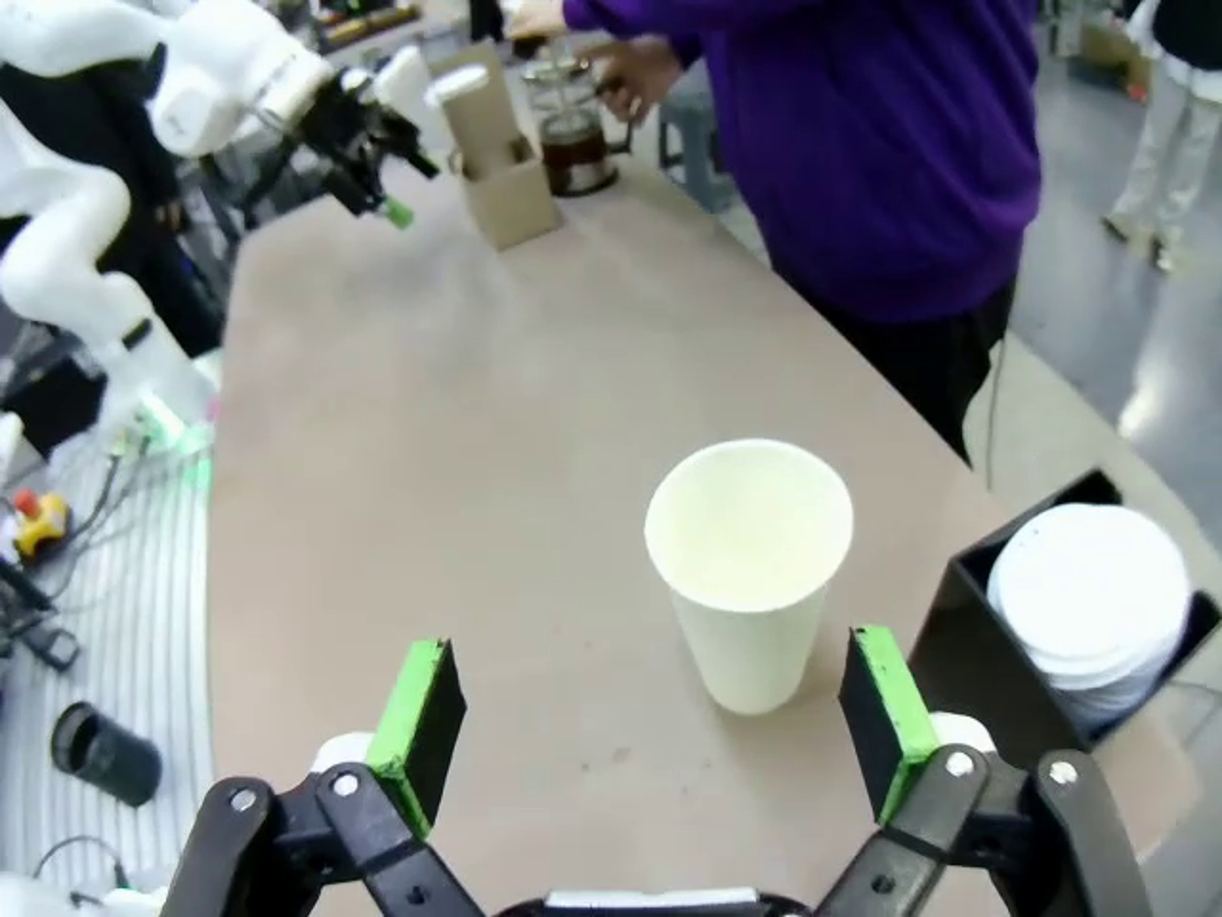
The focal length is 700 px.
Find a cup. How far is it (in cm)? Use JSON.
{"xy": [749, 520], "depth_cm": 34.4}
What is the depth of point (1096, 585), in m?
0.248
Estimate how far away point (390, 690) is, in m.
0.444
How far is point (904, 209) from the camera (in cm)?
52.5
